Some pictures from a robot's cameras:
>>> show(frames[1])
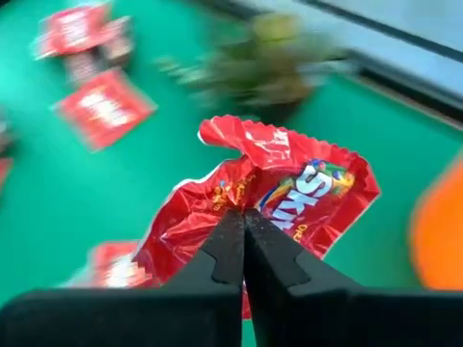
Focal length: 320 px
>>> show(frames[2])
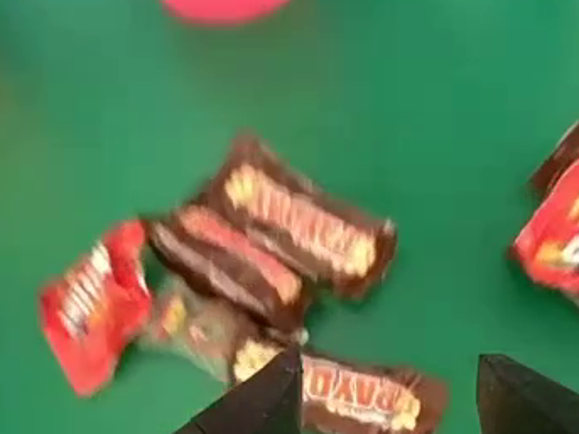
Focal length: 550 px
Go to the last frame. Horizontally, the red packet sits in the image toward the left.
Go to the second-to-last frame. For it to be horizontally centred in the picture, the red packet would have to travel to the right.
